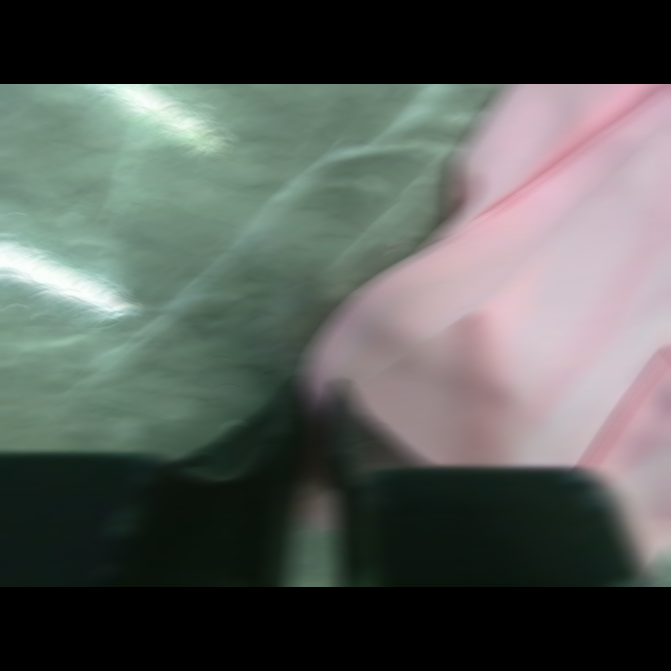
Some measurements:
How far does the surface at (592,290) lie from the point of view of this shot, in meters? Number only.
0.187
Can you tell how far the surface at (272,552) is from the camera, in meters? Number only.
0.078
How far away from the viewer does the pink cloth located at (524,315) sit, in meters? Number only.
0.178
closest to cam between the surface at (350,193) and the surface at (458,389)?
surface at (350,193)
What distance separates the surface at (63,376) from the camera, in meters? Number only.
0.127
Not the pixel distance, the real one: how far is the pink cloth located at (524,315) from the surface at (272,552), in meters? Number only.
0.147
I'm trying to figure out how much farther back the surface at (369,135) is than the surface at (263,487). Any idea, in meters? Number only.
0.067
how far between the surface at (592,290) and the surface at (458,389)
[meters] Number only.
0.079
